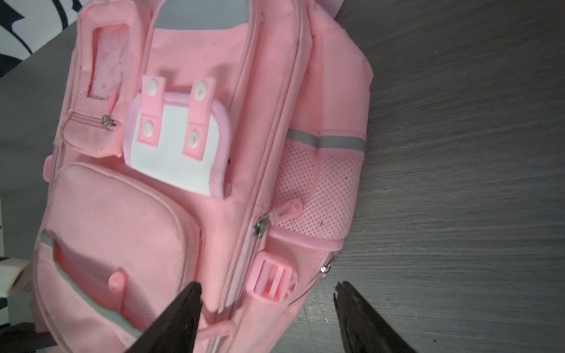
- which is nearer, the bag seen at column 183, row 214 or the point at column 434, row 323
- Closer: the bag seen at column 183, row 214
